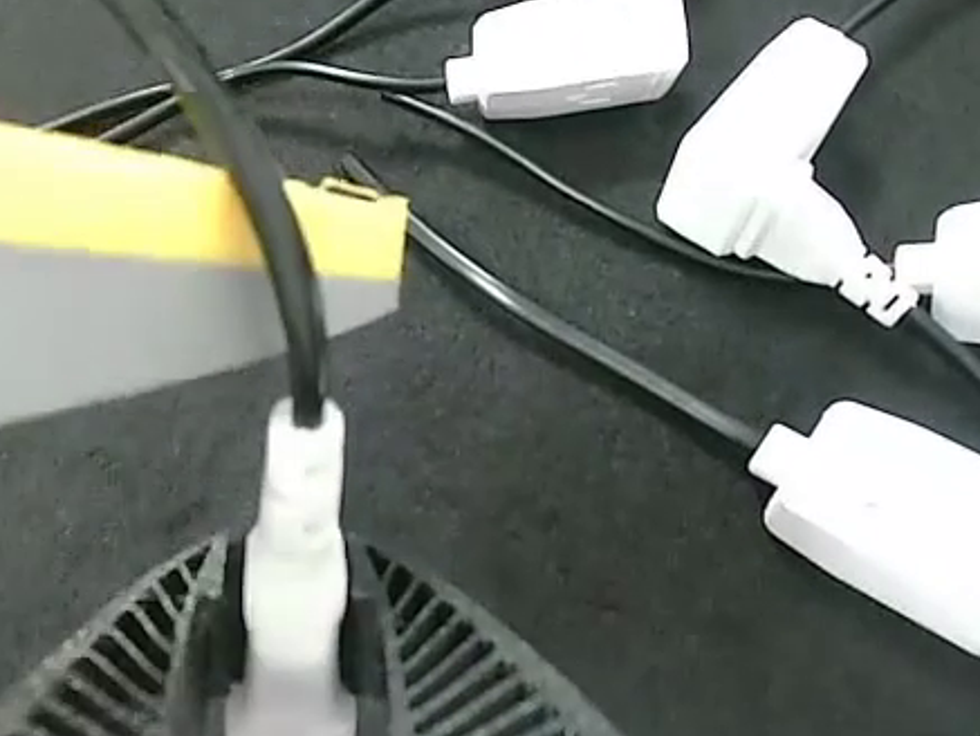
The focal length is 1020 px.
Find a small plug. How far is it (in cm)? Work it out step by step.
Position in the image: (290, 678)
Opposite edges: (243, 599), (346, 599)
Size in pixels = 346 - 243 = 103 px
Physical size ≈ 1.2 cm
Depth = focal length * physical size / size in pixels = 1020 * 1.2 / 103 = 11.9 cm
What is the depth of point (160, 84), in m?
0.284
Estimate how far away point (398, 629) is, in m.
0.115
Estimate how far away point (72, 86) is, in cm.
29.8
